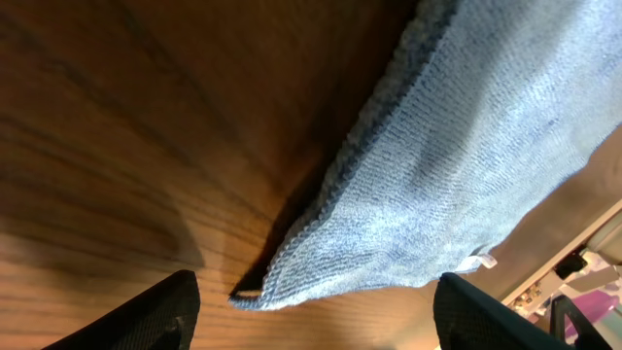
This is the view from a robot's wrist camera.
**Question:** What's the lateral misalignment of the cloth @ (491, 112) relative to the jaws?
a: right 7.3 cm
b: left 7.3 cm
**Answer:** a

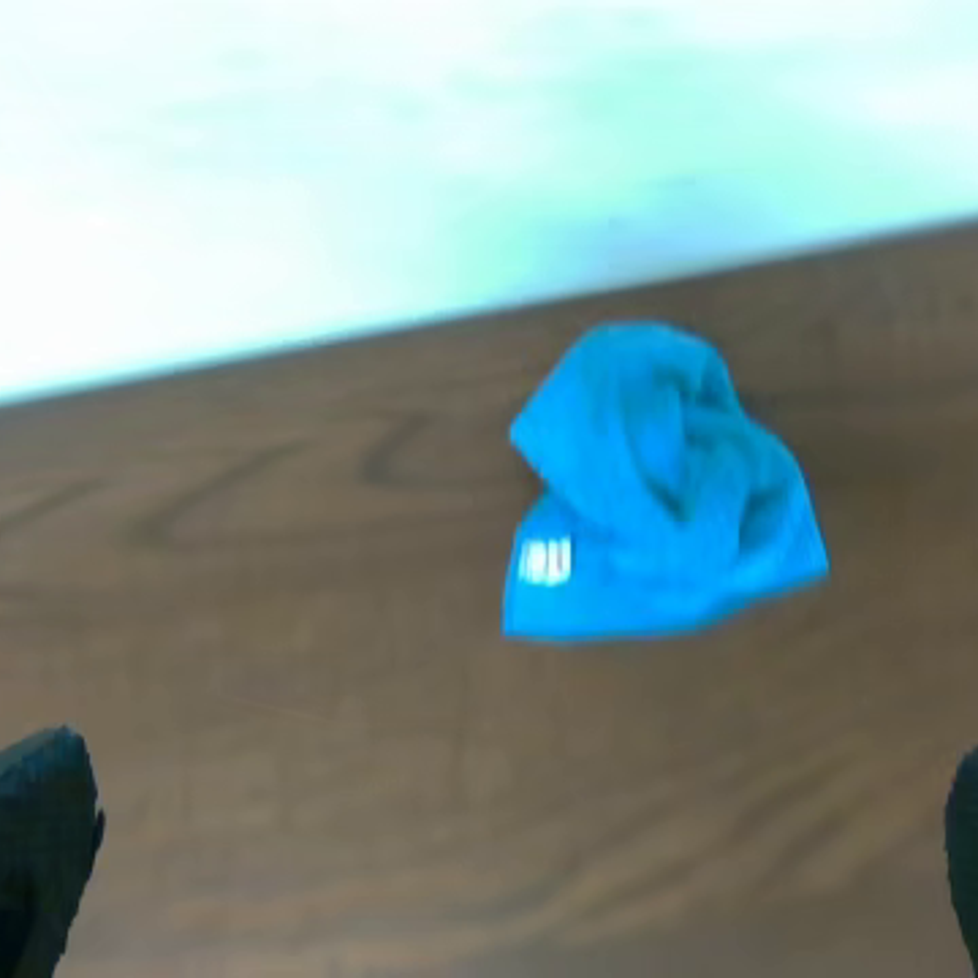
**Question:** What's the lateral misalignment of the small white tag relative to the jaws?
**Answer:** right 1.3 cm

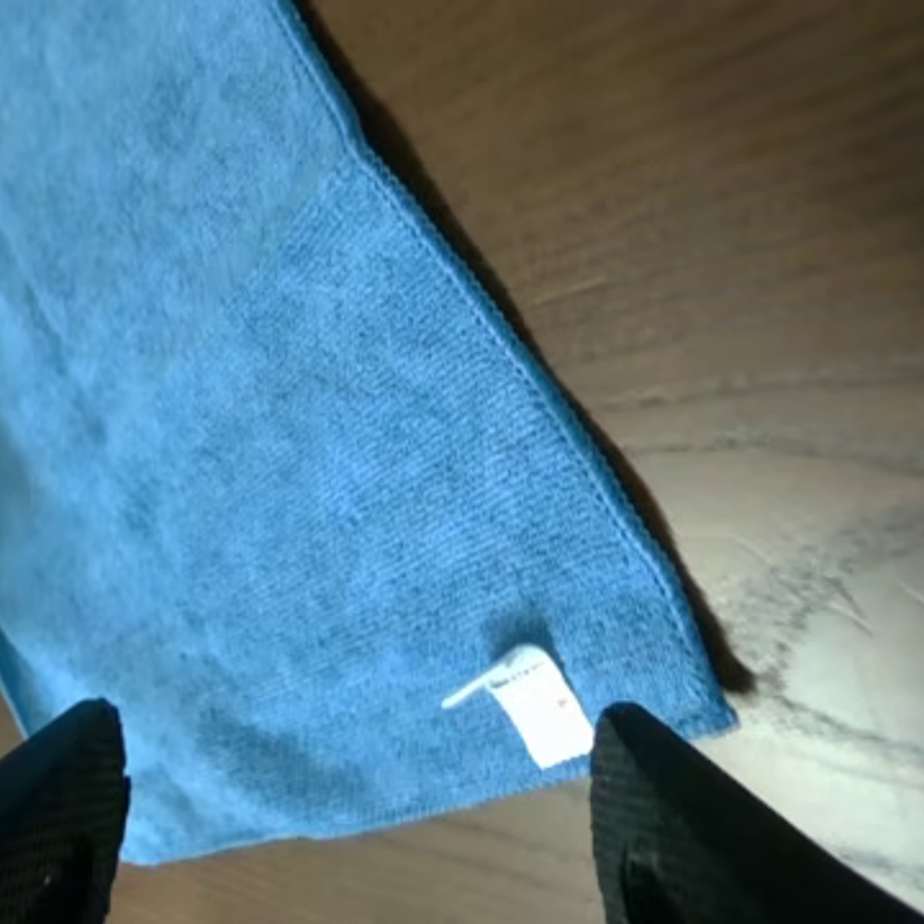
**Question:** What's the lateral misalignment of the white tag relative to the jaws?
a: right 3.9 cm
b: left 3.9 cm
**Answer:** a

